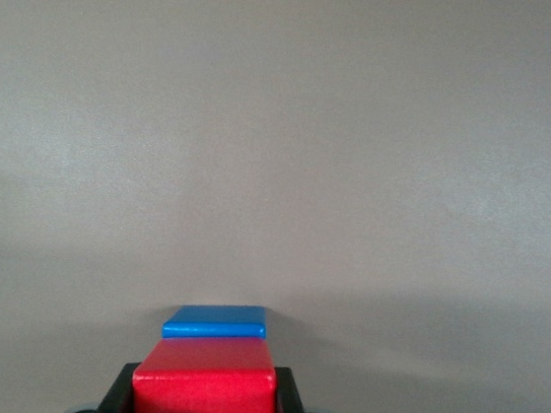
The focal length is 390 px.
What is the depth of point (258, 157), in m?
0.23
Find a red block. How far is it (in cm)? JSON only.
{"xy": [204, 390], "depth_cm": 13.4}
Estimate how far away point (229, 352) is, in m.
0.16
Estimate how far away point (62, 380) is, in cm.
24.3
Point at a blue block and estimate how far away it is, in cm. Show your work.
Location: (192, 322)
Edge pixels: (167, 321), (264, 321)
Size in pixels = 264 - 167 = 97 px
True size ≈ 4.8 cm
Depth = focal length * true size / size in pixels = 390 * 4.8 / 97 = 19.3 cm
